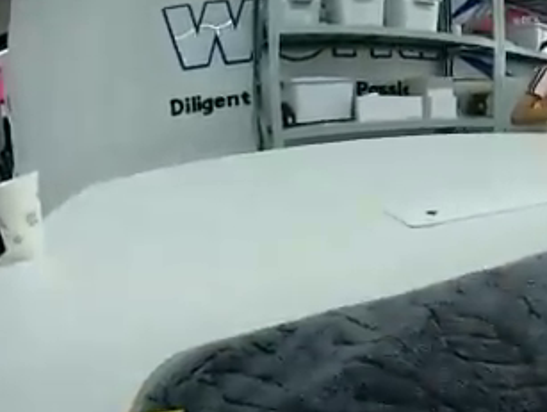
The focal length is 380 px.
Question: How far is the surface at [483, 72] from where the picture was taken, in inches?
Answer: Around 105.4 inches.

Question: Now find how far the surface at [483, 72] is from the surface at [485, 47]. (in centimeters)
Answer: Around 66.6 centimeters.

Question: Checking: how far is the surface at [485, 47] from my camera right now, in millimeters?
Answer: Around 2103 millimeters.

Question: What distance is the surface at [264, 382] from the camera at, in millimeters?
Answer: Around 131 millimeters.

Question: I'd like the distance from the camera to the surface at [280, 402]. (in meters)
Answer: Around 0.120 meters.

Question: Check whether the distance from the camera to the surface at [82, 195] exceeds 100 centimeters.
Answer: No.

